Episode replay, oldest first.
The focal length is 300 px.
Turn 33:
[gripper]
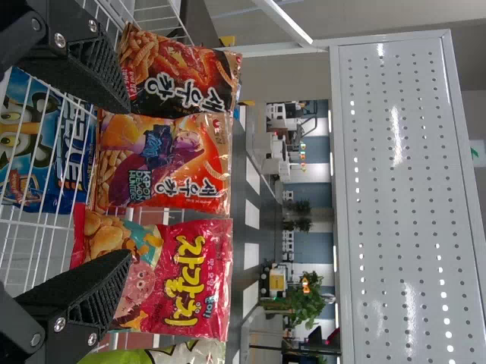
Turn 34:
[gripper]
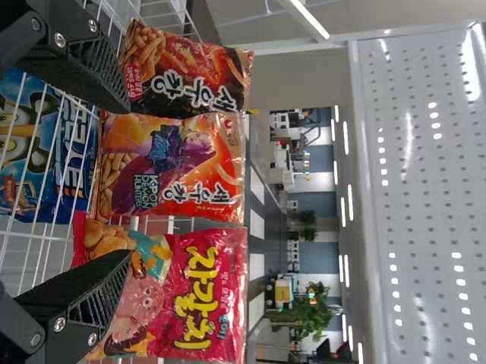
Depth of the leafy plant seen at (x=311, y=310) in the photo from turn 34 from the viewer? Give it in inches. 264.4 inches.
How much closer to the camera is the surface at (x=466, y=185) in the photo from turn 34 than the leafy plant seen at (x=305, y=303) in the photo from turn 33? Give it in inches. 253.7 inches.
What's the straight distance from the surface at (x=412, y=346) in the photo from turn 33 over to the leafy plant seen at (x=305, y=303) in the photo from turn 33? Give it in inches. 277.9 inches.
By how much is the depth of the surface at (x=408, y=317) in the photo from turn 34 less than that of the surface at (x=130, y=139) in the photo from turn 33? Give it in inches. 3.5 inches.
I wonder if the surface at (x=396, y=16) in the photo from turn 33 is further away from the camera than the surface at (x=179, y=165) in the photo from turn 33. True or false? True.
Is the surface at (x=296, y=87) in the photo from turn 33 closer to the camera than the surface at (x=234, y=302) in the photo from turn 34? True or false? False.
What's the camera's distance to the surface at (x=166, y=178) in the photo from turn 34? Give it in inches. 15.8 inches.
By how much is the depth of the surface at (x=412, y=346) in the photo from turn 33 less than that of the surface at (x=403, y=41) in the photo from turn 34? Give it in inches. 3.2 inches.
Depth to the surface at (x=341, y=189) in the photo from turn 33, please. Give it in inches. 17.7 inches.
